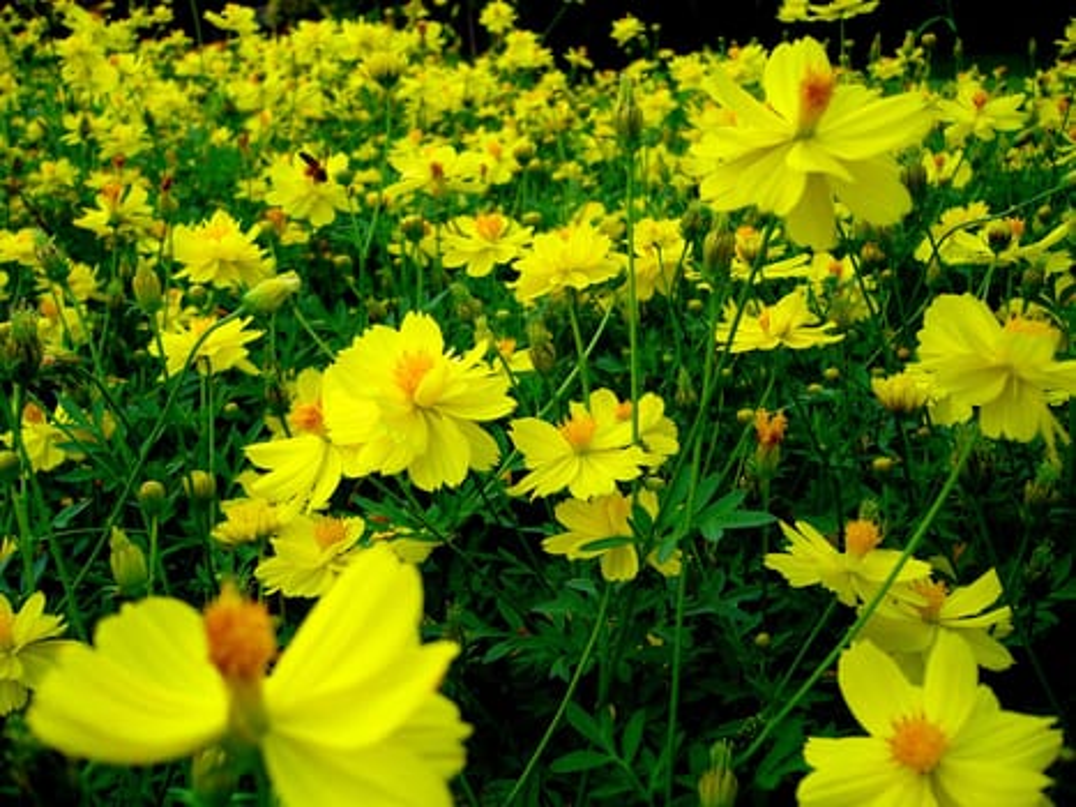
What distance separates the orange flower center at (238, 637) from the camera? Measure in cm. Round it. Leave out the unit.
27
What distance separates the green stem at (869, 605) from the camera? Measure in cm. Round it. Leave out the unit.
37
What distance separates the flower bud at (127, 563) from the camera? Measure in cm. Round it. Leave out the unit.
40
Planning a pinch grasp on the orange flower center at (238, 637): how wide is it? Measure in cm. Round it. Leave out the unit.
1
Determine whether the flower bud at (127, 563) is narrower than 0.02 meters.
yes
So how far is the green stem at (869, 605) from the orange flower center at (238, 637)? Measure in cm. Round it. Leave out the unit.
16
